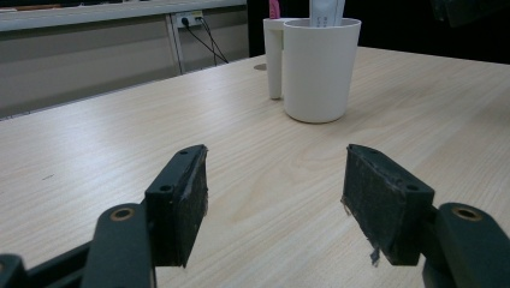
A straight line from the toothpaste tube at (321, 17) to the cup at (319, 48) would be 1.9 inches long.
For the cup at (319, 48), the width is 2.7 inches.
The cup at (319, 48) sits 9.3 inches from the camera.
